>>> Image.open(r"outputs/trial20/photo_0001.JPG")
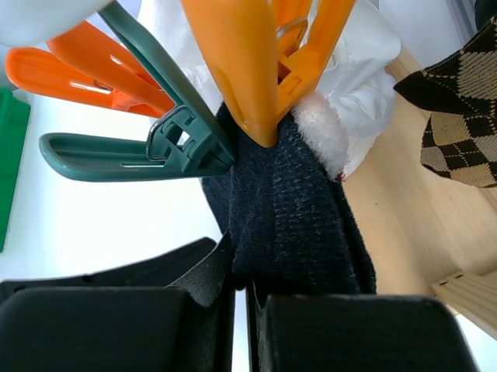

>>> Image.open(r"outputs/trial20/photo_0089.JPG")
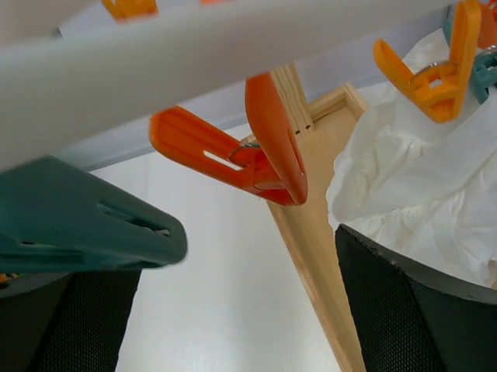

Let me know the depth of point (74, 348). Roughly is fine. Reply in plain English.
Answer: It's about 9 cm away.
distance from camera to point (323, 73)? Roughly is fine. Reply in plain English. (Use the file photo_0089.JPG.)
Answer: About 61 cm.
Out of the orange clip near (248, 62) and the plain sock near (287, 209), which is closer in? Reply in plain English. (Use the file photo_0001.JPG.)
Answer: The orange clip is in front.
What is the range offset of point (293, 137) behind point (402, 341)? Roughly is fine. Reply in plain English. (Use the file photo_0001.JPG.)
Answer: Approximately 5 cm.
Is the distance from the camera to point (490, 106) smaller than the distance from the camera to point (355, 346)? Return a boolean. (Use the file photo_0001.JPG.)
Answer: false
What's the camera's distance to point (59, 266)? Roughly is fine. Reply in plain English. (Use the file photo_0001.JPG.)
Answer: Estimated at 61 cm.
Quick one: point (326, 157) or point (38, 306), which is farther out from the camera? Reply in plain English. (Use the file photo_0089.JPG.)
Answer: Point (326, 157).
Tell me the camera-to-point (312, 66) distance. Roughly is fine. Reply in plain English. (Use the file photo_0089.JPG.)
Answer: Depth: 59 cm.
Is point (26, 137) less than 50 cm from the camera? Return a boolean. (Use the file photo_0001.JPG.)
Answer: false
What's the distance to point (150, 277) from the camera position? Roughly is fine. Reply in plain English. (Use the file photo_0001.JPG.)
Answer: I'd estimate 19 cm.
